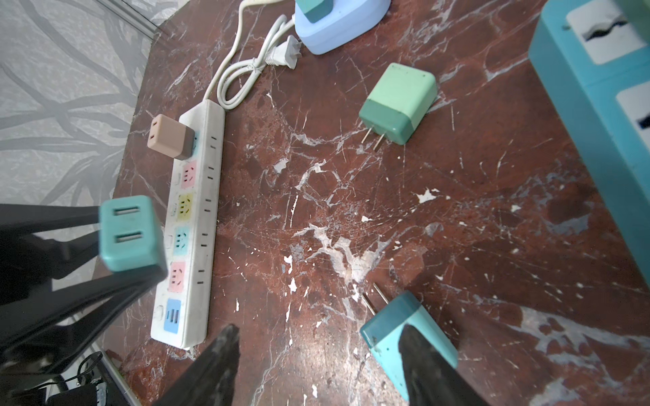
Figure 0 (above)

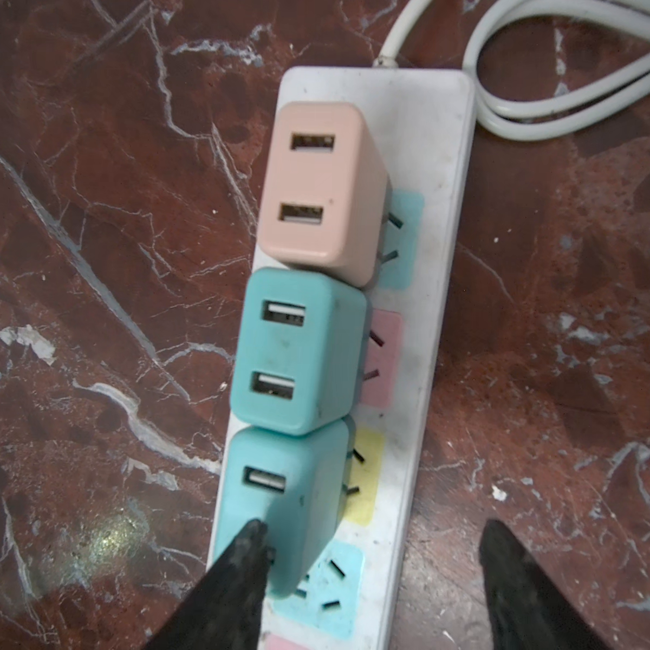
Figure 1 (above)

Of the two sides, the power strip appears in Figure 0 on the left.
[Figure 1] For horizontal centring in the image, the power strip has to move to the left.
